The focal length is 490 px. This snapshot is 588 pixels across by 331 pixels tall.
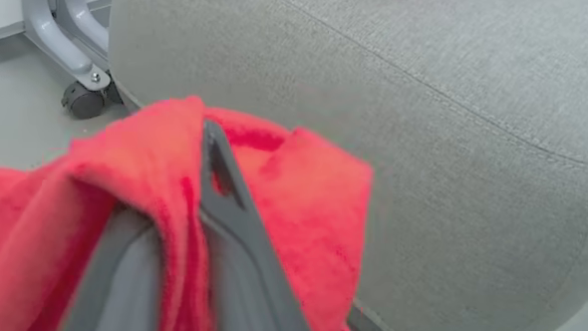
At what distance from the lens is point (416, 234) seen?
0.428 meters

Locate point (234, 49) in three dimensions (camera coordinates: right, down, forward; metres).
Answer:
(-0.054, -0.110, 0.460)

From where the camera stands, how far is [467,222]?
1.328 ft

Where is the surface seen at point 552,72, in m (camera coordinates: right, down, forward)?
(0.188, -0.071, 0.410)

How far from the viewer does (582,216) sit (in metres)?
0.387

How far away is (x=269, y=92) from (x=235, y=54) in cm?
5.1

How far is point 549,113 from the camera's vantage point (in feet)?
1.284

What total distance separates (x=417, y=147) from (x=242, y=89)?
16.2 cm

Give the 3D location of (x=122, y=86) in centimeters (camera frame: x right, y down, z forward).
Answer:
(-21.9, -10.1, 60.5)

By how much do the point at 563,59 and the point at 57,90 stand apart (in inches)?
25.77

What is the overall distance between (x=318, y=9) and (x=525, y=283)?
262mm

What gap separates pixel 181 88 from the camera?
20.48 inches

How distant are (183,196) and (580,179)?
0.363 m

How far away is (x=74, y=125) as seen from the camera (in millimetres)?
688

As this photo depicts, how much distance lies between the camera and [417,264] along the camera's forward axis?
0.440 metres

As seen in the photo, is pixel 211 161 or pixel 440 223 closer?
pixel 211 161

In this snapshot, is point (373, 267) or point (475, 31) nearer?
point (475, 31)

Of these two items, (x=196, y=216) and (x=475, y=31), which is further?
(x=475, y=31)

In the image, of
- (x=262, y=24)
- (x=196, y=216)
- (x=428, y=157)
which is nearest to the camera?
(x=196, y=216)

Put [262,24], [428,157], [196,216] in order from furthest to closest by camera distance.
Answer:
[262,24], [428,157], [196,216]

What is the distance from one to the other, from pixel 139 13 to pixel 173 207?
1.670 ft

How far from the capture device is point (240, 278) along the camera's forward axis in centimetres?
7.2

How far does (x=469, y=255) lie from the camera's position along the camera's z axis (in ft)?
1.362
